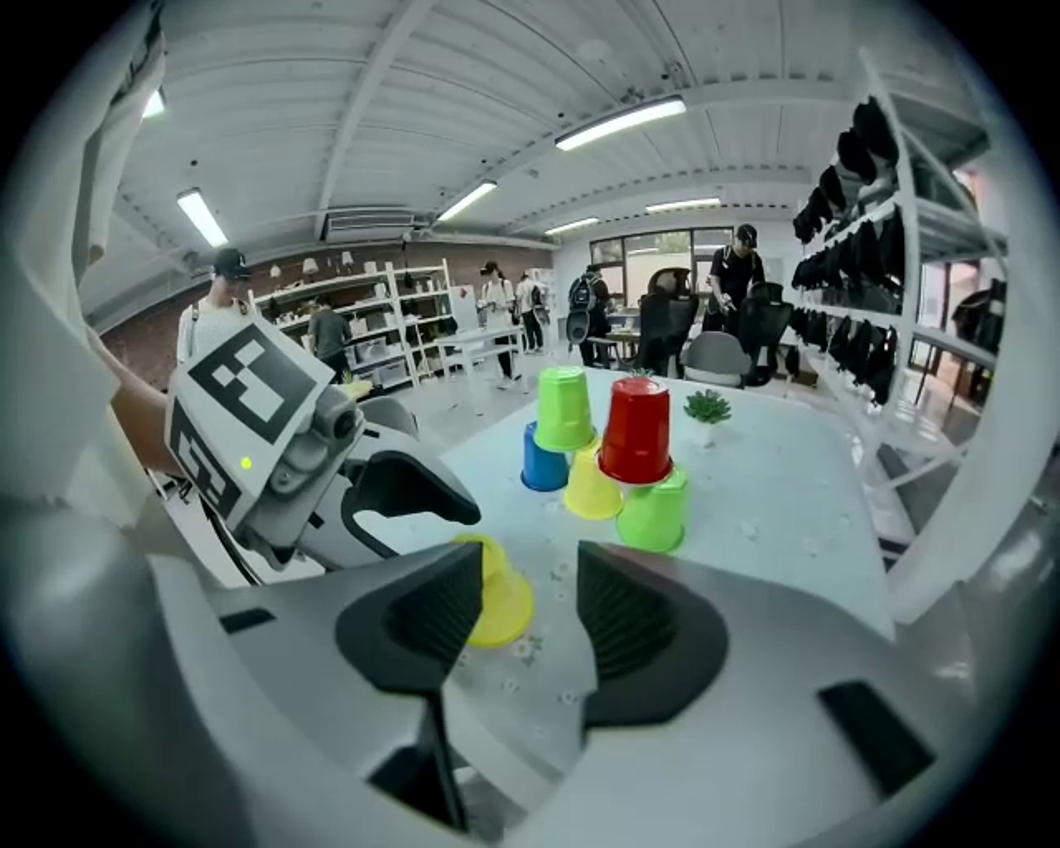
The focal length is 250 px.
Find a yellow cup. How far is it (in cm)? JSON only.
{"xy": [505, 616], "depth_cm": 15.6}
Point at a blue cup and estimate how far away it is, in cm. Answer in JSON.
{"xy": [542, 466], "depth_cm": 30.6}
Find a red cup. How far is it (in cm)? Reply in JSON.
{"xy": [635, 451], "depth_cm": 19.2}
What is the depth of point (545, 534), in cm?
25.7
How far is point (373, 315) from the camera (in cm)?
328.9
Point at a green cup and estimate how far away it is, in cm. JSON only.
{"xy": [565, 419], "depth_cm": 24.7}
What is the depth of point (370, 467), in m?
0.149
